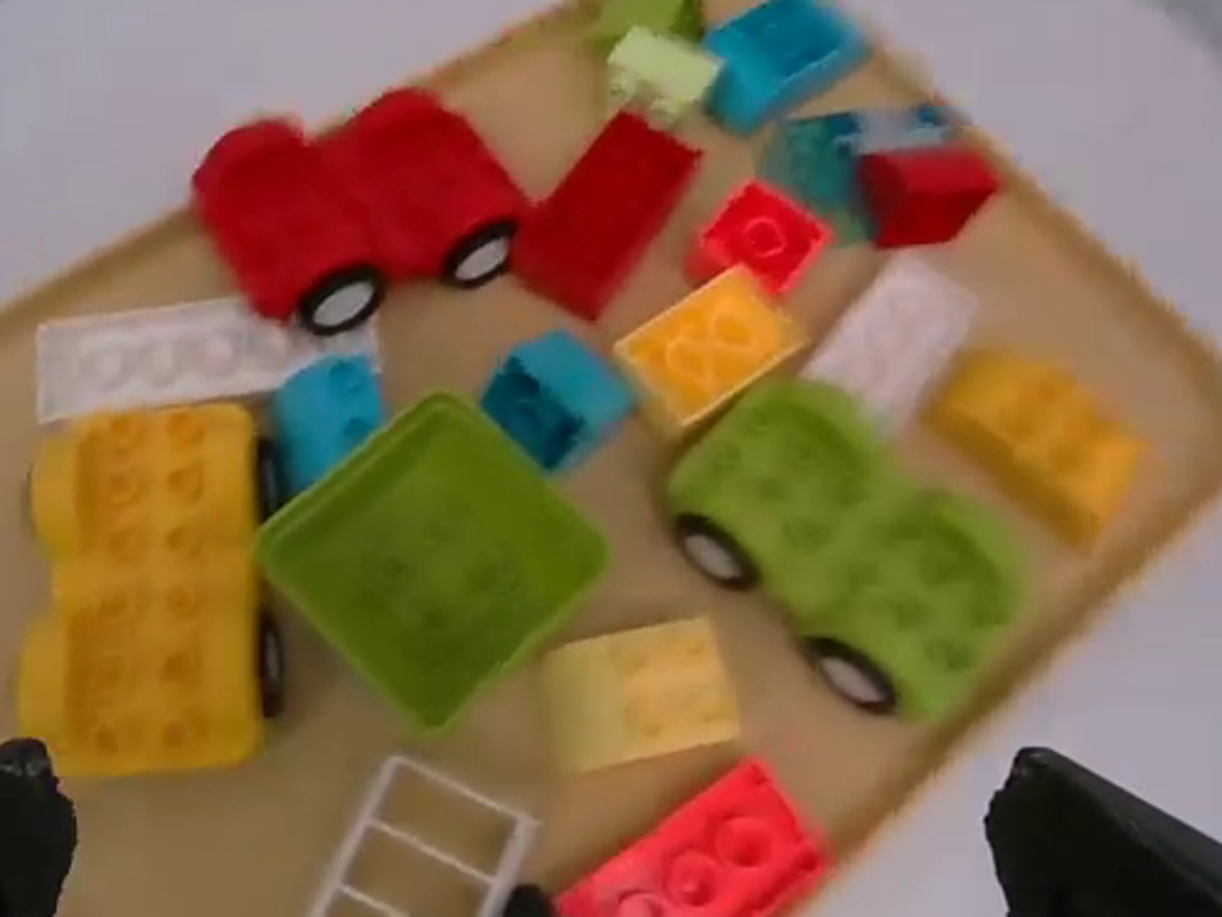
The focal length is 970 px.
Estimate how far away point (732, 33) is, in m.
0.33
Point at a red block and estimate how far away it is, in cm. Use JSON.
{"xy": [666, 910], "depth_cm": 23.5}
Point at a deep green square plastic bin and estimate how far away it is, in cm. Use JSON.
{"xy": [432, 558], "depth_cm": 24.7}
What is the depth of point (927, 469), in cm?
29.7
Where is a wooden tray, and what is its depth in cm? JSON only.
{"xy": [190, 886], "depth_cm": 24.1}
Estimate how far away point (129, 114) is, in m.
0.33
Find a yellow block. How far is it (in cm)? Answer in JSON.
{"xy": [634, 693], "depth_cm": 24.6}
